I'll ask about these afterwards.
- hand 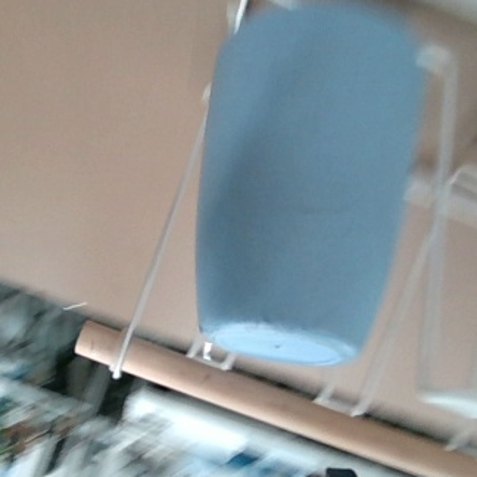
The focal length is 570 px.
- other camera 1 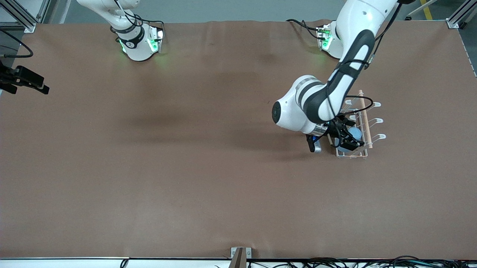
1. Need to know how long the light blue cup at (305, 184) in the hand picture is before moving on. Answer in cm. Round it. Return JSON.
{"answer_cm": 11}
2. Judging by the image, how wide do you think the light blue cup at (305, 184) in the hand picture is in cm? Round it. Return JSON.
{"answer_cm": 7}
